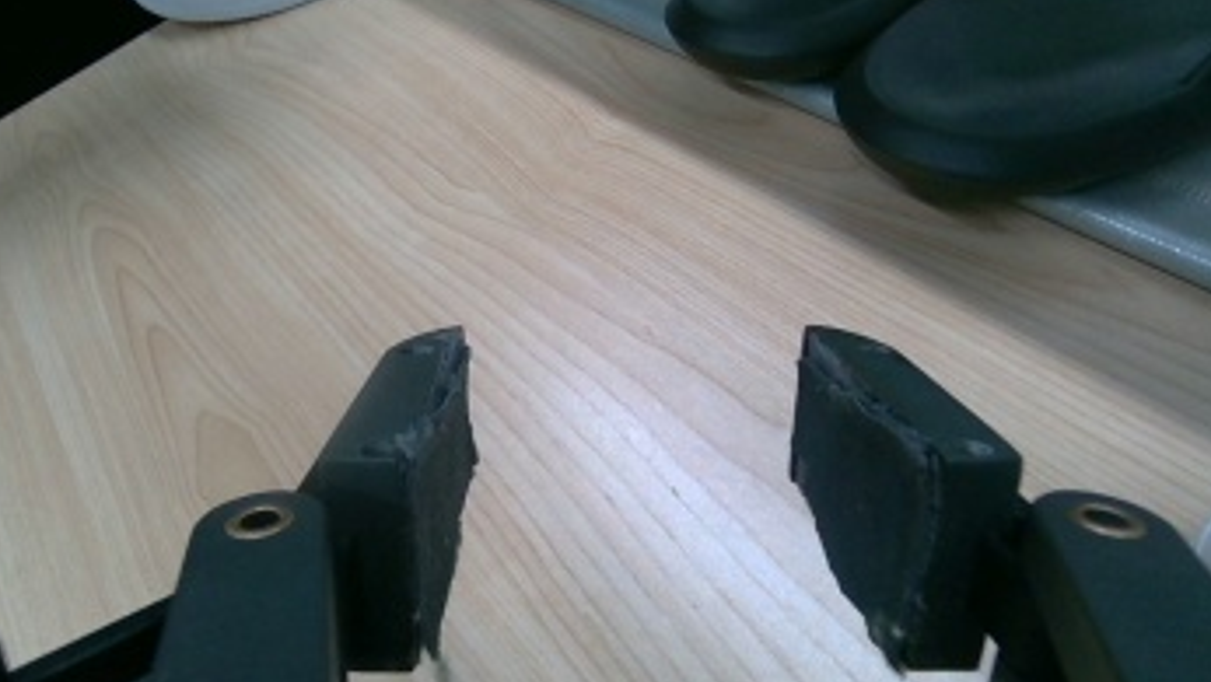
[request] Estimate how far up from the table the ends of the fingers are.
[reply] around 9.6 centimetres
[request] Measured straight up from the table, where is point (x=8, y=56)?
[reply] around 1.6 centimetres
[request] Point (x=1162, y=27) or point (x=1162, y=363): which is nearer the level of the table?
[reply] point (x=1162, y=363)
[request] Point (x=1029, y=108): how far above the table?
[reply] around 3.6 centimetres
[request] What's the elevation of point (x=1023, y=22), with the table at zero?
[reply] around 3.5 centimetres
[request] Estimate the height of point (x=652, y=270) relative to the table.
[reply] around 0.0 centimetres
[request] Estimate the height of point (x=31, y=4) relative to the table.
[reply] around 3.1 centimetres
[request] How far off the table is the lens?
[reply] around 18.9 centimetres
